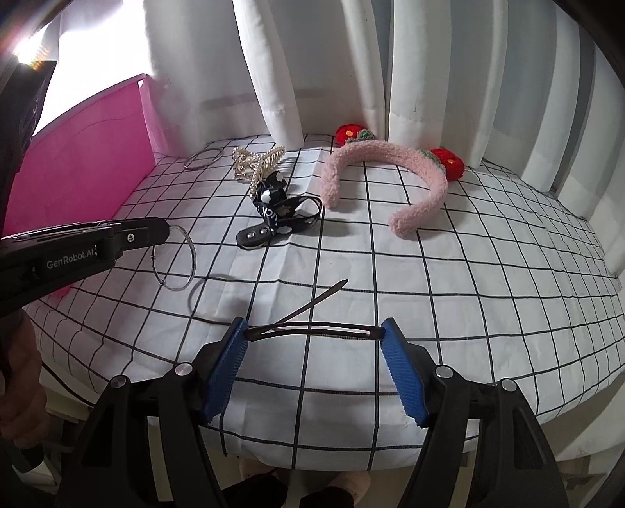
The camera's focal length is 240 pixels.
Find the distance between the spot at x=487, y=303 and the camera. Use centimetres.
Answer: 16.8 centimetres
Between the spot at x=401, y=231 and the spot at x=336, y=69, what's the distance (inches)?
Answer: 10.5 inches
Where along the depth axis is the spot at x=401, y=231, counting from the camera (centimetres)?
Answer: 21.4 centimetres
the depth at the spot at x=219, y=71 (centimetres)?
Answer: 29.4 centimetres
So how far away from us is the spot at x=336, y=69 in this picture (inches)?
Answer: 10.4 inches
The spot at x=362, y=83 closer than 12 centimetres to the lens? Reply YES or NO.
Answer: NO
